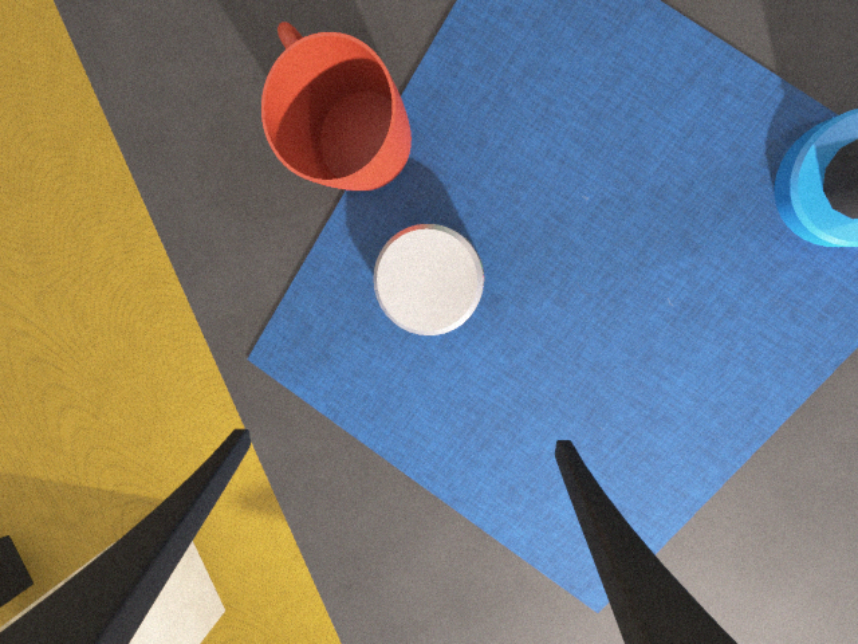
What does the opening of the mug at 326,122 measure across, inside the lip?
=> 3 in
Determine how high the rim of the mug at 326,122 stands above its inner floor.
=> 3 in
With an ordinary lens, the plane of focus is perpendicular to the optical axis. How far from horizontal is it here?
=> 13 degrees
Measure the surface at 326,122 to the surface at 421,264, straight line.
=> 6 in
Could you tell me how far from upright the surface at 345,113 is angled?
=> 90 degrees
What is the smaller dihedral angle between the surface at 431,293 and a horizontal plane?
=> 0 degrees
